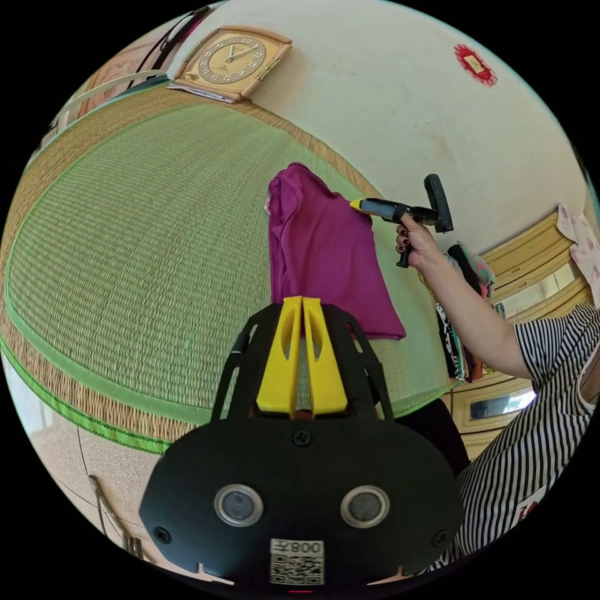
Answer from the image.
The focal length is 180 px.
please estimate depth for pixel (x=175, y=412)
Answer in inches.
That's 4.6 inches.
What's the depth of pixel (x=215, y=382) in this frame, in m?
0.150 metres.
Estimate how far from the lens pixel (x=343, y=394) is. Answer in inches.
Approximately 2.6 inches.
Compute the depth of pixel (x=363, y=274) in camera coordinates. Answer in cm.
About 36.4 centimetres.
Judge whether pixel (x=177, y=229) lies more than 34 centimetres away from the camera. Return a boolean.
false
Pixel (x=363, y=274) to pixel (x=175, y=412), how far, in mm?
386 millimetres
